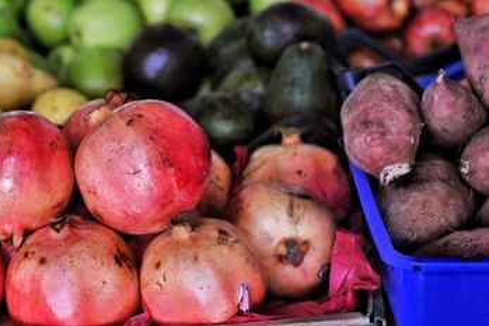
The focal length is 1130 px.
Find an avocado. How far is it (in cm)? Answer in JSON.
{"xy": [286, 30], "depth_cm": 112.1}
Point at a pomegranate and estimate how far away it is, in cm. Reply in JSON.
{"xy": [143, 167], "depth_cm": 79.1}
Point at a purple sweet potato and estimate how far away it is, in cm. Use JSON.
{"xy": [381, 126], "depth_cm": 83.7}
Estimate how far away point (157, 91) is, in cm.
119.3
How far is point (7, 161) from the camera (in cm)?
79.9
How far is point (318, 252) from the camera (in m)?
0.847
